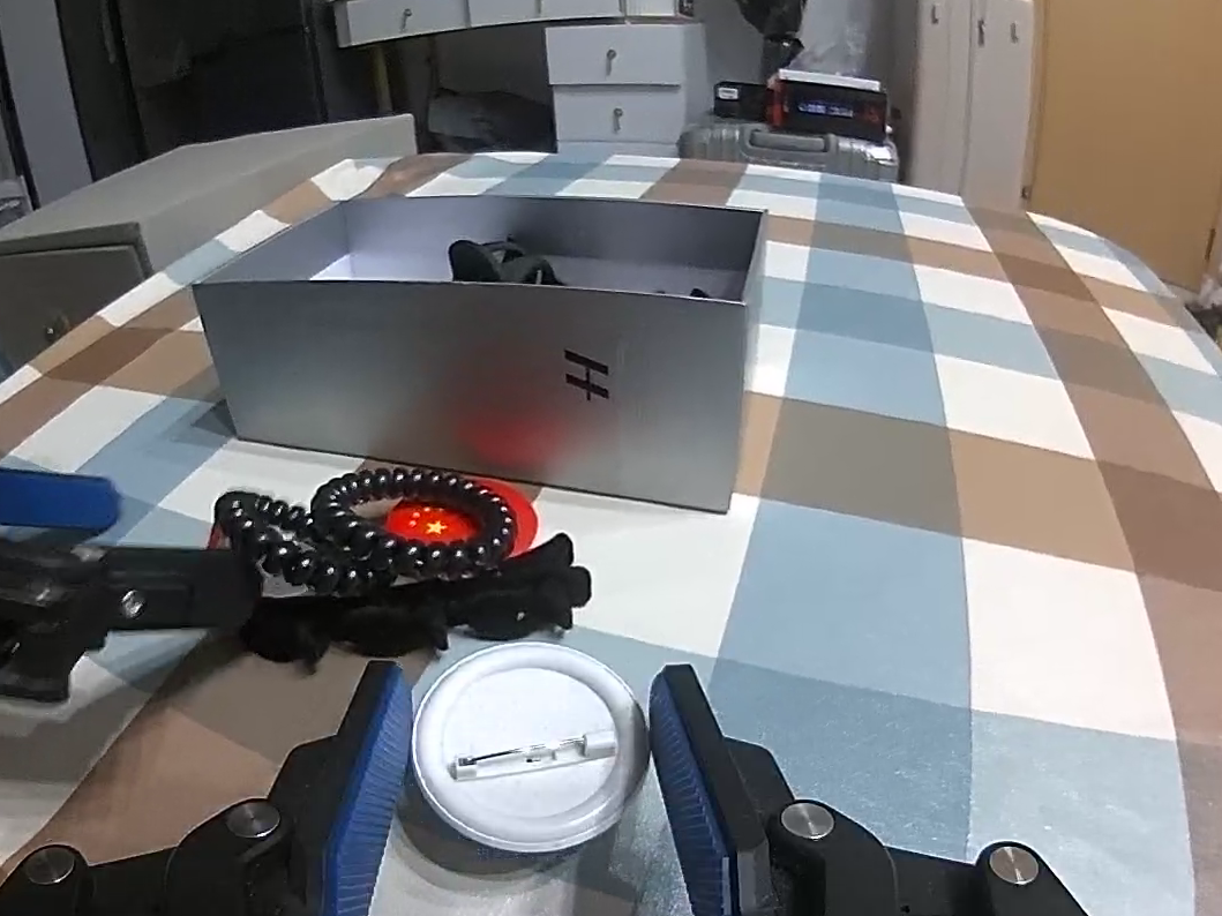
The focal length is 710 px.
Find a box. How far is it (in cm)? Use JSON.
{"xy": [606, 381], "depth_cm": 18.6}
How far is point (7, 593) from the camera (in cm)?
9.8
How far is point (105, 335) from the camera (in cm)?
37.1
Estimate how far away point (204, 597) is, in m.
0.142
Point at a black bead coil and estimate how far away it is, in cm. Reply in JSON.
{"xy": [324, 548], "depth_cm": 16.2}
